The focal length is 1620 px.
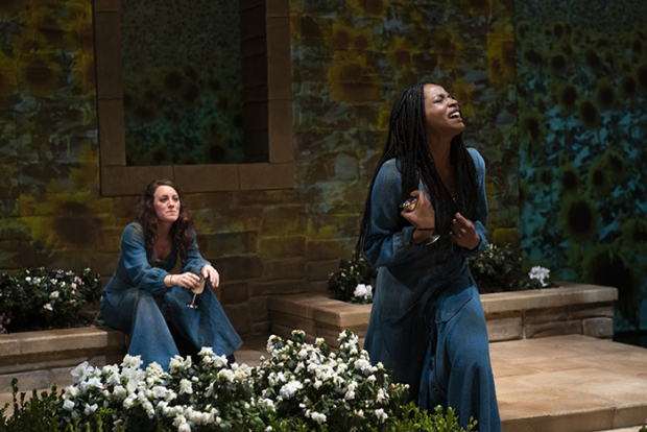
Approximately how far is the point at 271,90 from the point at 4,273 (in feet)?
10.4

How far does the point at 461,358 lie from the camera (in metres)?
6.13

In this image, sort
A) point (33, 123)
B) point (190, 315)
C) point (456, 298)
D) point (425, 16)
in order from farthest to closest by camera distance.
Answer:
point (425, 16)
point (33, 123)
point (190, 315)
point (456, 298)

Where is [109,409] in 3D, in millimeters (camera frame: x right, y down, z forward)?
(-724, 654, 5466)

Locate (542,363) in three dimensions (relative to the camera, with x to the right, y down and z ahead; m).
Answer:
(1.57, 1.06, 11.61)

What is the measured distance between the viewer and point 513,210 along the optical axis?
1636cm

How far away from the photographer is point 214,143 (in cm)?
1555

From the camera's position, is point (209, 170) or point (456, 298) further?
point (209, 170)

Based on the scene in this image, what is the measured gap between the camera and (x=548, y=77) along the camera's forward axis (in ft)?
54.6

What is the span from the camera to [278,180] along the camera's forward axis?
1456 cm

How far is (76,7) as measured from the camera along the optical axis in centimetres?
1334

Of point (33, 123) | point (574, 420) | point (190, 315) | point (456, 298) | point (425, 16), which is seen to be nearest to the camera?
point (456, 298)

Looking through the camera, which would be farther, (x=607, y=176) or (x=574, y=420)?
(x=607, y=176)

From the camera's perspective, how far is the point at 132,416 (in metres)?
5.47

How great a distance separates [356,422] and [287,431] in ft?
1.40

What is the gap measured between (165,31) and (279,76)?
1317 mm

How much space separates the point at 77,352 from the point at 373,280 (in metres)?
3.41

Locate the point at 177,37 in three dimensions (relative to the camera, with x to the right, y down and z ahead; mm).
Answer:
(-1369, -1683, 15218)

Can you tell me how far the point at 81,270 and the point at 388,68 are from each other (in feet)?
12.3

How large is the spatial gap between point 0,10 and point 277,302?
11.6 ft

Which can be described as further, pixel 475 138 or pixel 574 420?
pixel 475 138

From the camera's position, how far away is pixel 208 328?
34.7 ft

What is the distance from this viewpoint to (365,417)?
5762 mm
